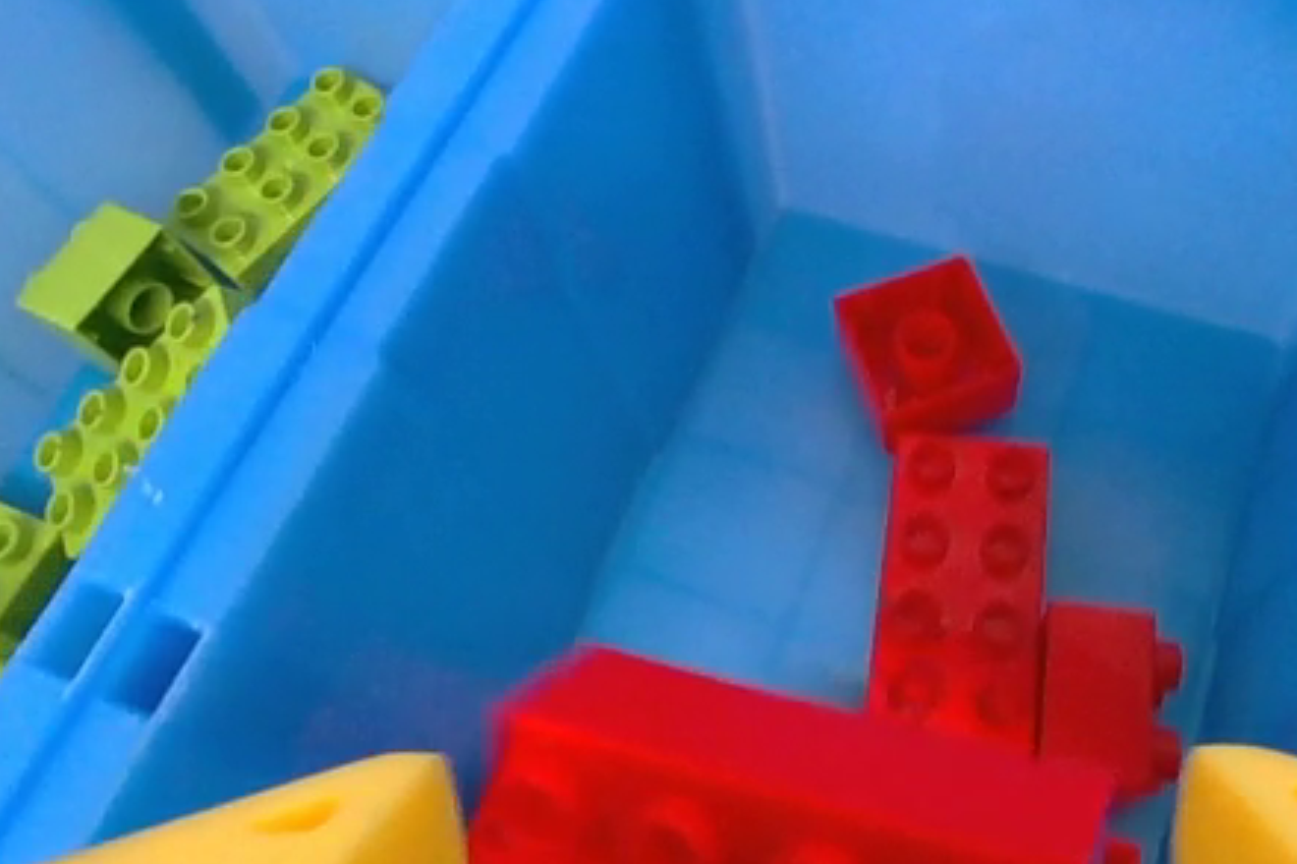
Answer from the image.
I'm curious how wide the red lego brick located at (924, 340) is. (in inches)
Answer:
Close to 1.3 in.
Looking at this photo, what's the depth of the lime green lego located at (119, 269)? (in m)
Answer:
It's roughly 0.265 m from the lens.
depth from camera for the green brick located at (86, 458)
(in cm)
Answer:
I'd estimate 26.2 cm.
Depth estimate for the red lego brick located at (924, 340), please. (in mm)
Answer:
The red lego brick located at (924, 340) sits about 255 mm away.
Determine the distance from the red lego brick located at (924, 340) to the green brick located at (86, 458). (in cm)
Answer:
About 19.2 cm, straight-line.
